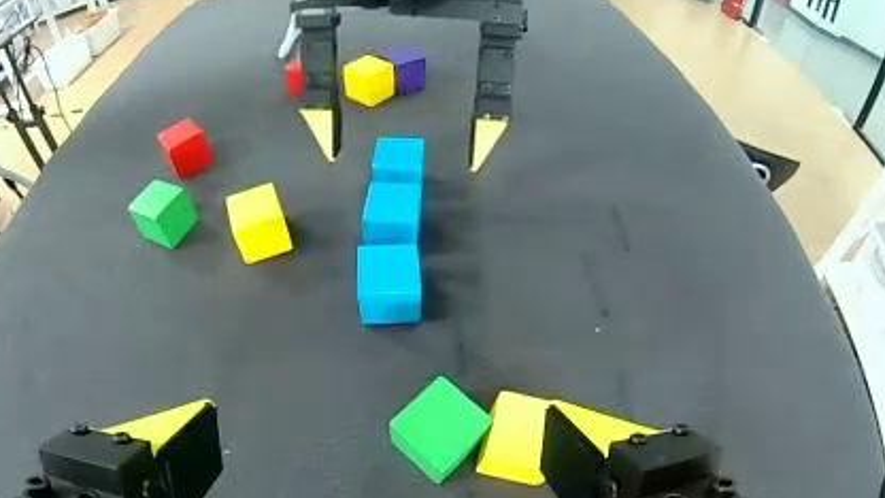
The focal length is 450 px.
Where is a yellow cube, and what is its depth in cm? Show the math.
Location: (262, 235)
Edge pixels: (247, 189), (269, 256)
Apparent size = √((269 - 247)² + (256 - 189)²) = 71 px
Physical size ≈ 4.1 cm
Depth = focal length × physical size / apparent size = 450 × 4.1 / 71 = 26.0 cm
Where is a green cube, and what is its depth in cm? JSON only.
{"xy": [437, 430], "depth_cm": 16.5}
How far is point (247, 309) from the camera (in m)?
0.238
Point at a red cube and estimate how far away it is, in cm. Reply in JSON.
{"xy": [186, 147], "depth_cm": 29.9}
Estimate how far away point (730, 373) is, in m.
0.197
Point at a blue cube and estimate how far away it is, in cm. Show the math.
Location: (390, 267)
Edge pixels: (390, 245), (390, 322)
Apparent size = 322 - 245 = 77 px
Physical size ≈ 3.8 cm
Depth = focal length × physical size / apparent size = 450 × 3.8 / 77 = 22.2 cm
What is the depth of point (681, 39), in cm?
242.4
